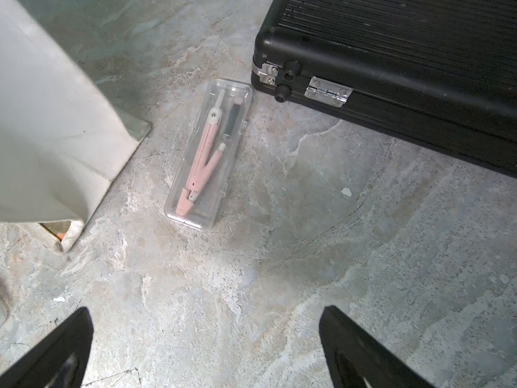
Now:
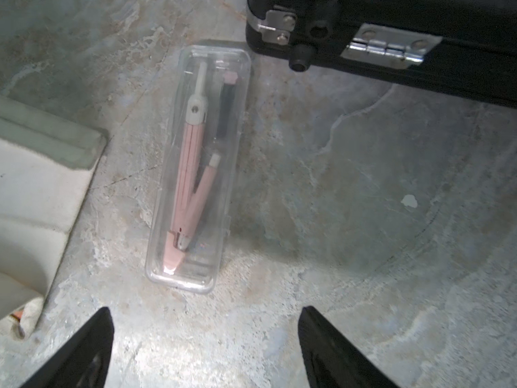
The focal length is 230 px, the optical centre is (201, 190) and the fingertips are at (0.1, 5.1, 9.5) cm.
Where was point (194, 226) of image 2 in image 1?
[202, 186]
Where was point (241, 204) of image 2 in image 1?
[235, 180]
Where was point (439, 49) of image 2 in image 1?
[354, 96]
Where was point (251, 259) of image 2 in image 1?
[237, 217]
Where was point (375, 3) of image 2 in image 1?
[317, 66]
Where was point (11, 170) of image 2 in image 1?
[90, 129]
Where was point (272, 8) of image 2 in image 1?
[265, 62]
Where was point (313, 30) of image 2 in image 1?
[285, 75]
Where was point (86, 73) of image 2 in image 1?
[145, 86]
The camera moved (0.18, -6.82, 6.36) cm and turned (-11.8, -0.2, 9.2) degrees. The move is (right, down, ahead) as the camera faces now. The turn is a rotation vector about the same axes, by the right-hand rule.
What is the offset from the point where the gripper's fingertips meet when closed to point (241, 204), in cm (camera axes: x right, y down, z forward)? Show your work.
In image 1: (235, 180)
Lens distortion: small
Without the rotation = (235, 180) rotated by (11.8, 0.2, -9.2) degrees = (231, 126)
Parallax in y = 126 - 204 = -78 px
Pixels from centre = 126 - 190 = -64 px
Depth = (focal length · move down - pixels from centre · move ahead) / parallax = (230 · (-6.82) - (-64) · 6.36) / (-78) = (-1568.6 - (-407.04)) / (-78) = -1161.56 / (-78) = 14.9 cm
Right of the camera = (x - centre x) · depth / focal length = (241 - 201) · 14.9 / 230 = 2.6 cm
Down from the camera = (y - centre y) · depth / focal length = (204 - 190) · 14.9 / 230 = 0.9 cm
From the fingertips = (right, down, depth) - fingertips = (2.6, 0.9, 14.9) - (0.1, 5.1, 9.5) = (2.5, -4.2, 5.4) cm
Would the fingertips close on that exact spot? no
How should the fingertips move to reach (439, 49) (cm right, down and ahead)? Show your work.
In image 1: (354, 96)
Lens distortion: small
Without the rotation = (354, 96) rotated by (11.8, 0.2, -9.2) degrees = (352, 7)
Parallax in x = 352 - 439 = -87 px
Pixels from centre = 352 - 201 = 151 px
Depth = (focal length · move right - pixels from centre · move ahead) / parallax = (230 · 0.18 - 151 · 6.36) / (-87) = (41.4 - 960.36) / (-87) = -918.96 / (-87) = 10.6 cm
Right of the camera ≈ 11.0 cm
Down from the camera ≈ -6.1 cm
From the fingertips = (right, down, depth) - fingertips = (11.0, -6.1, 10.6) - (0.1, 5.1, 9.5) = (10.9, -11.2, 1.1) cm
Would the fingertips close on that exact spot? no
